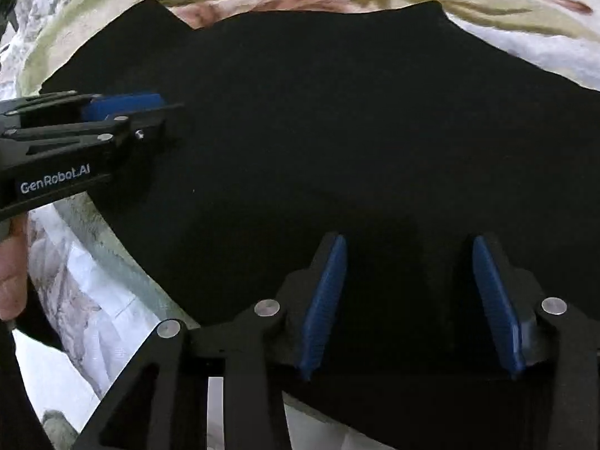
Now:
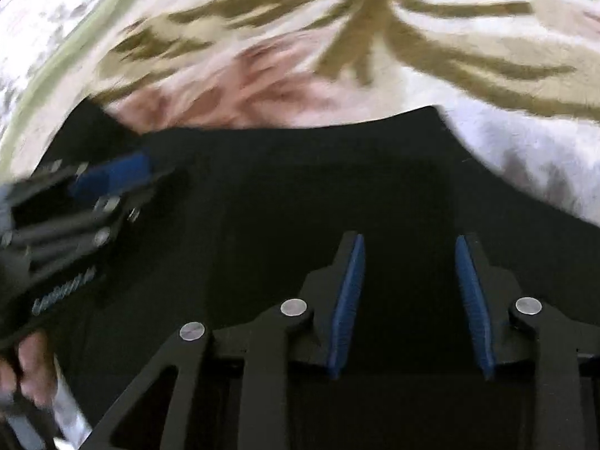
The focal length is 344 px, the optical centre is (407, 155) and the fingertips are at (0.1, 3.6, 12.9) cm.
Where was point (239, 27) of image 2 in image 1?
out of view
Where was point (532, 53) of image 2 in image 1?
[503, 2]
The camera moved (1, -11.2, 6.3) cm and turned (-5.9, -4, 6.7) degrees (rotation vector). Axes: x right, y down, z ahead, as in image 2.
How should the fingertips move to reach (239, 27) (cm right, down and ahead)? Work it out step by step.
In image 1: out of view, so can't triangulate
Depth by eye ~ 27.6 cm
Right of the camera ~ -15.5 cm
Down from the camera ~ -11.8 cm
From the fingertips = (right, down, depth) - fingertips = (-15.5, -11.8, 27.6) - (0.1, 3.6, 12.9) = (-15.6, -15.4, 14.7) cm
Between the fingers? no
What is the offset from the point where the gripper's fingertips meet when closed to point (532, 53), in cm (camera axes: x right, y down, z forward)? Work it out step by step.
In image 1: (503, 2)
Lens distortion: too large to triangulate
Depth by eye ~ 19.1 cm
Right of the camera ~ 7.6 cm
Down from the camera ~ -6.1 cm
From the fingertips = (right, down, depth) - fingertips = (7.6, -6.1, 19.1) - (0.1, 3.6, 12.9) = (7.5, -9.7, 6.2) cm
Between the fingers? no
